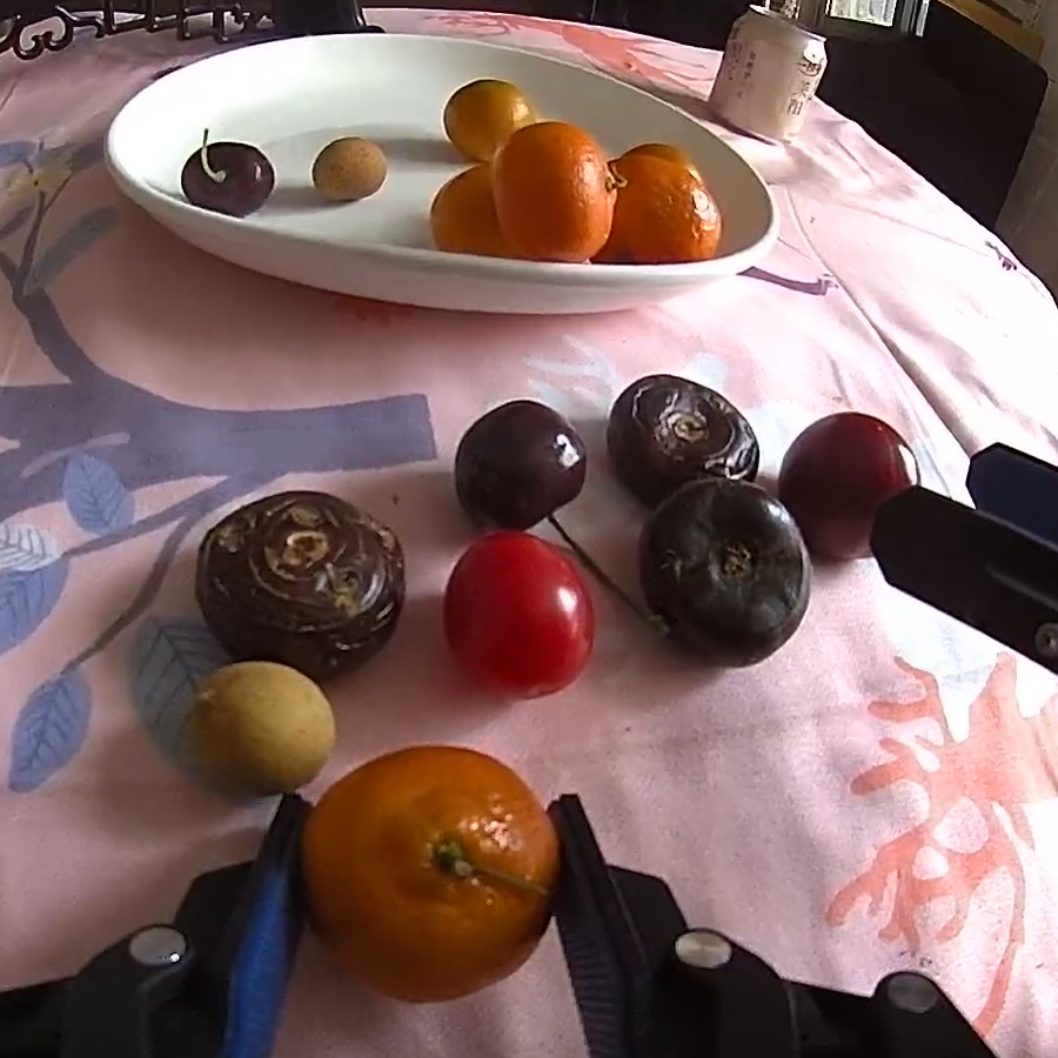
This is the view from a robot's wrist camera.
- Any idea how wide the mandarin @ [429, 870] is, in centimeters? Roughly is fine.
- Close to 4 centimeters.
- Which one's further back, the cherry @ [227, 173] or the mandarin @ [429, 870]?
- I think the cherry.
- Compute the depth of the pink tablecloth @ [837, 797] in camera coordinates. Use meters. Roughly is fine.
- It's 0.14 meters away.
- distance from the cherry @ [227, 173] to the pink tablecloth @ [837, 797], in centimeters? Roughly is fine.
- I'd say 25 centimeters.
